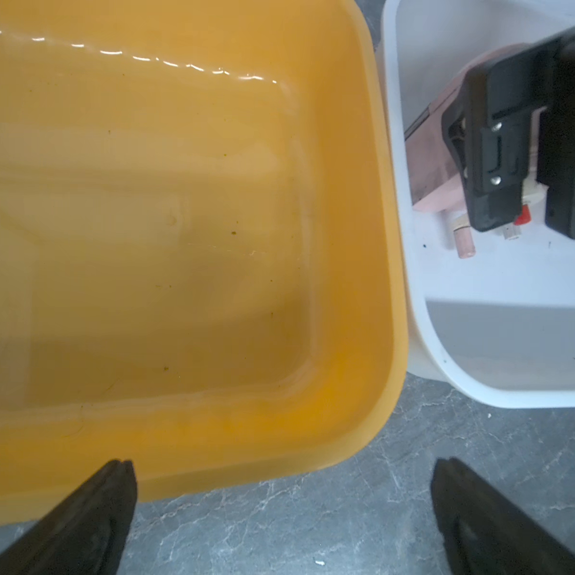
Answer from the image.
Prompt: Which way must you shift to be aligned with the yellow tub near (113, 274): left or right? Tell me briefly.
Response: Left, I think.

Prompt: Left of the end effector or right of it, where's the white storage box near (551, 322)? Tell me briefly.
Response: I'd say right.

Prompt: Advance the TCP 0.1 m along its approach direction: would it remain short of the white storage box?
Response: Yes

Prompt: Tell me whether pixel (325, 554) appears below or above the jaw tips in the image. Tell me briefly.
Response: In the image, pixel (325, 554) is below the jaw tips.

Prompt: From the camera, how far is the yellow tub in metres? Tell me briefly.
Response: The yellow tub sits about 0.186 m away.

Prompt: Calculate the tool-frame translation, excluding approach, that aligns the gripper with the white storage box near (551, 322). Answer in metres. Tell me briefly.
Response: It's 0.220 m to the right and 0.052 m down.

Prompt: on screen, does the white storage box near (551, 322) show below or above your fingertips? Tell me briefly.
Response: The white storage box near (551, 322) appears above the fingertips in the 2D image.

